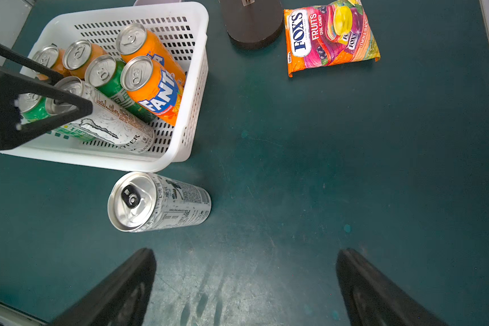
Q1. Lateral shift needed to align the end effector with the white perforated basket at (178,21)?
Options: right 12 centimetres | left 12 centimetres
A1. left 12 centimetres

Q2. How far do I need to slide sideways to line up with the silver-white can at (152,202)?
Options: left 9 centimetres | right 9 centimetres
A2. left 9 centimetres

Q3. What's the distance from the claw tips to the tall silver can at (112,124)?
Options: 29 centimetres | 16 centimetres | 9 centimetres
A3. 29 centimetres

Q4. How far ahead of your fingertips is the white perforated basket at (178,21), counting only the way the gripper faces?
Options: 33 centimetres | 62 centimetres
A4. 33 centimetres

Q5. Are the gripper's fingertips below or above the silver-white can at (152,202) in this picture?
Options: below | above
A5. below

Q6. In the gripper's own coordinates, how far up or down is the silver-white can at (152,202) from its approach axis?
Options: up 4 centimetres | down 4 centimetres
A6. down 4 centimetres

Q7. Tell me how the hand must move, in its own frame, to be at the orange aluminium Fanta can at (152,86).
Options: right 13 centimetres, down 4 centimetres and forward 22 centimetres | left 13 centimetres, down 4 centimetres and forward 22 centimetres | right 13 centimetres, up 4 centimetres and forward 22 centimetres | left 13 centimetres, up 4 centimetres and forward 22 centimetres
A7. left 13 centimetres, up 4 centimetres and forward 22 centimetres

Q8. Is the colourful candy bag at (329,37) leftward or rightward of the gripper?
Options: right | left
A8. right

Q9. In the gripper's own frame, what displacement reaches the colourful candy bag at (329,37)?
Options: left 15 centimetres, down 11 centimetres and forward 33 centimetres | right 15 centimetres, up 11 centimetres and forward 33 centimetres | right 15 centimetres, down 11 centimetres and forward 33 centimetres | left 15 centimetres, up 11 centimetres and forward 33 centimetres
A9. right 15 centimetres, up 11 centimetres and forward 33 centimetres

